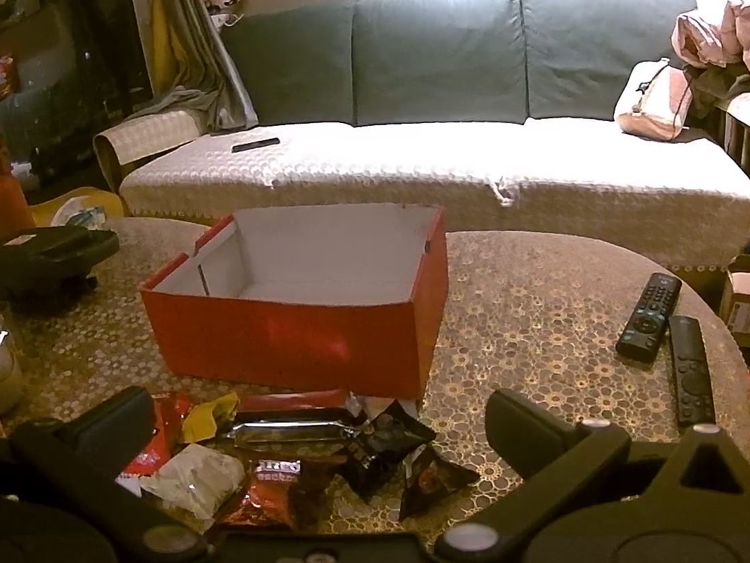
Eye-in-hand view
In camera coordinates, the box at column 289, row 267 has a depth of 68cm.
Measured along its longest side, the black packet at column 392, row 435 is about 7cm.
